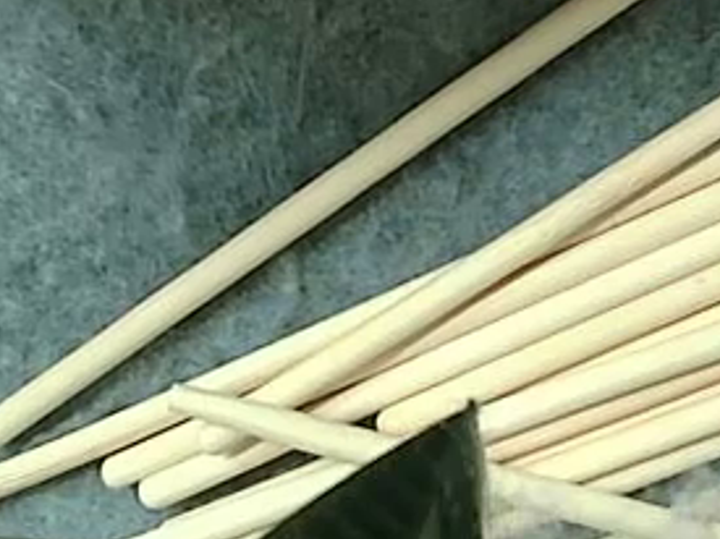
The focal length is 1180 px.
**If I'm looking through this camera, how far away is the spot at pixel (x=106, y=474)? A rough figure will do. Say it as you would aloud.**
twenty centimetres

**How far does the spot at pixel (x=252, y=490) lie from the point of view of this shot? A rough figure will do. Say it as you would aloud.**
nineteen centimetres

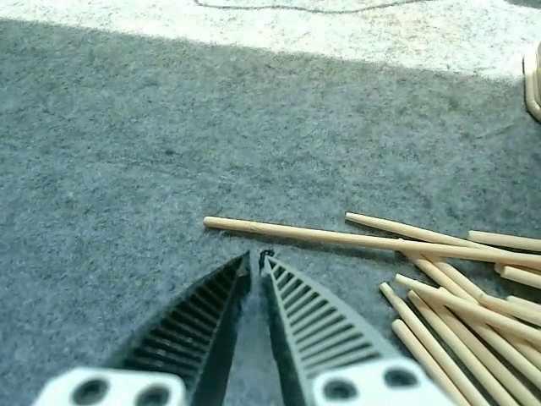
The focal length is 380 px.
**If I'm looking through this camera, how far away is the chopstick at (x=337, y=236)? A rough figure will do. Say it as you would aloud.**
nineteen centimetres

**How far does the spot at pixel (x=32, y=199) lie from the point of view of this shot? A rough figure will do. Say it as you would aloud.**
twenty-three centimetres

